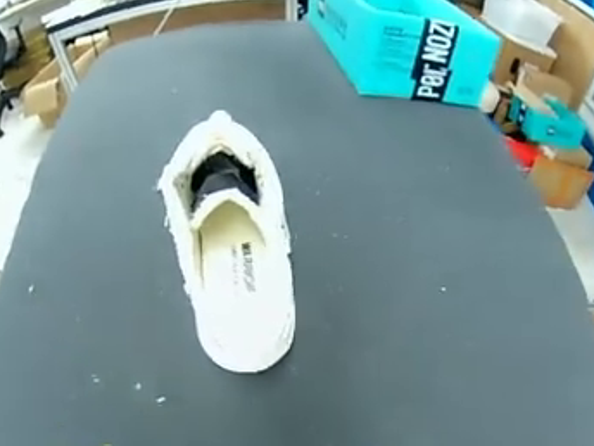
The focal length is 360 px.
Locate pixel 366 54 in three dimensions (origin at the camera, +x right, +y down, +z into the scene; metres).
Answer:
(0.107, -0.248, 0.481)

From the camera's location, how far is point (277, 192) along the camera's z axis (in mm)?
276

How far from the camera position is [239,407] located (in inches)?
9.53

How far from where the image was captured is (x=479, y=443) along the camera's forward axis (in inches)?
9.19

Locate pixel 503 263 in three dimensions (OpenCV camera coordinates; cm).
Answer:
(22.9, 2.9, 35.4)

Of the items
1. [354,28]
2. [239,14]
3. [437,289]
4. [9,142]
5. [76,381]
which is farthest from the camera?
[9,142]

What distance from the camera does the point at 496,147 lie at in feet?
1.631

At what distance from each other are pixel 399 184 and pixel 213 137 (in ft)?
0.708

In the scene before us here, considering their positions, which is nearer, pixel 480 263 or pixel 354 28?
pixel 480 263

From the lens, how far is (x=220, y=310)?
0.260 meters

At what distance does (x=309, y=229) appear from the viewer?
35.5 cm

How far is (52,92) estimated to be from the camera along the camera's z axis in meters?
1.537

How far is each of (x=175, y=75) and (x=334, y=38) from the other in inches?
11.03

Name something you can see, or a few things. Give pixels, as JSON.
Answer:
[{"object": "shoe", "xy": [230, 249]}]

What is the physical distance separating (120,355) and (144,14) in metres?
1.474

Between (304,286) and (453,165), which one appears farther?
(453,165)

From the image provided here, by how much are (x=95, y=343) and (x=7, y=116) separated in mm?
2732

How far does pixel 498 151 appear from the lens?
49.2 centimetres
